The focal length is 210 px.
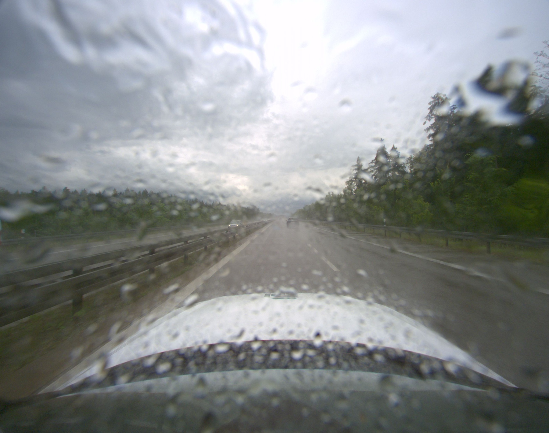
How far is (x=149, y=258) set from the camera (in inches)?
192

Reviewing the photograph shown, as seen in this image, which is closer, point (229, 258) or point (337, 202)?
point (229, 258)

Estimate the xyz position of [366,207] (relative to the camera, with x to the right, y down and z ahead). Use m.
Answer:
(11.80, -1.07, 27.39)

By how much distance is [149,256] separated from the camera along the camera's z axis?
5.67 meters

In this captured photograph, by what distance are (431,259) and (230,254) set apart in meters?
7.45

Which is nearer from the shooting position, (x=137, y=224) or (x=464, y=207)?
(x=464, y=207)

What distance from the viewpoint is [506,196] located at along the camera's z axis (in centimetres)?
1130

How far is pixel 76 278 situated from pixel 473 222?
1754 centimetres

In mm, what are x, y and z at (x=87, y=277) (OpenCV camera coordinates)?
(-3006, 966, 3230)

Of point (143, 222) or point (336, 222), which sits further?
point (336, 222)

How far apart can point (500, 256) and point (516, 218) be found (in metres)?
5.19

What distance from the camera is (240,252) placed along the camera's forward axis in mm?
9326

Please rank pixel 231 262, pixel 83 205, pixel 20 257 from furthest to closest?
pixel 83 205, pixel 20 257, pixel 231 262

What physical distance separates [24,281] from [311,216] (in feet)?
134

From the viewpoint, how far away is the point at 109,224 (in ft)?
75.7

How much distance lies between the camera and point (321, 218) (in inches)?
1640

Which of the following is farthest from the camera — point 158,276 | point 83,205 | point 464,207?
point 83,205

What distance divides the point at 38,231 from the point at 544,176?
41490 millimetres

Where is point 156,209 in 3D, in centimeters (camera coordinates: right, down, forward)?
(-1932, -86, 3249)

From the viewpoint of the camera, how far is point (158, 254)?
522cm

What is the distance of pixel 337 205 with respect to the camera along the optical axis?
41674 mm

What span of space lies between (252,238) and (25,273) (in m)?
12.4

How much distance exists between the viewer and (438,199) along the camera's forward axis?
48.8ft
